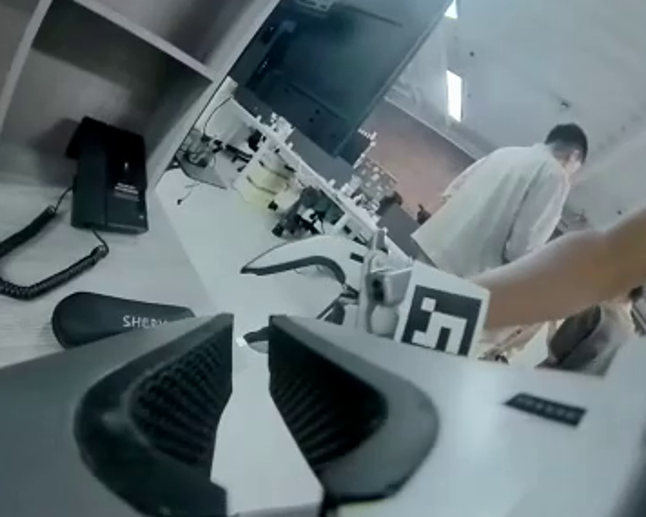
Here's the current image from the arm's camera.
The spot at (238,144) appears at a camera distance of 11.9 feet.
The distance separating the spot at (418,75) and the telephone at (109,176) is roughly 14.8 feet.
The depth of the telephone at (109,176) is 1.0 feet.
The distance of the spot at (24,224) from the spot at (287,156) is about 8.3 feet.
Judging by eye, the spot at (479,66) is 8.5 feet from the camera.
Along the camera's viewing axis, the spot at (320,222) is 9.2 feet out.
The camera's distance to the spot at (418,75) is greater than its distance to the spot at (262,187) by 2.1 feet.
The distance from the camera to the spot at (24,224) is 0.7 feet.
